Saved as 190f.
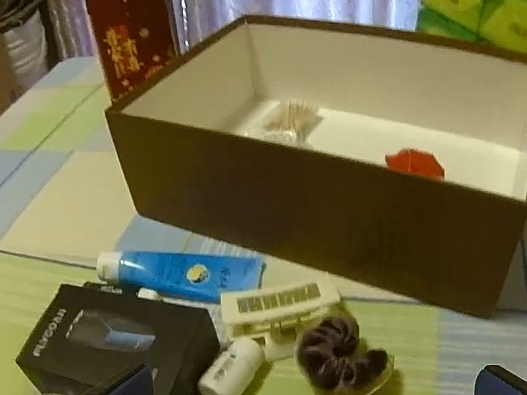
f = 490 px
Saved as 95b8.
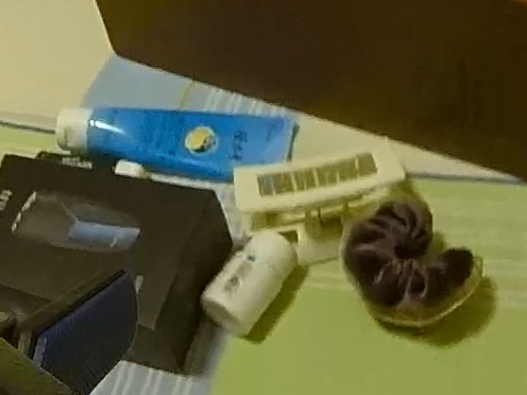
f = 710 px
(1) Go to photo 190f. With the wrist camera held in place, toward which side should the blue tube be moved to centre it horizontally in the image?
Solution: Right.
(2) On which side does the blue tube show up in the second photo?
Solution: Left.
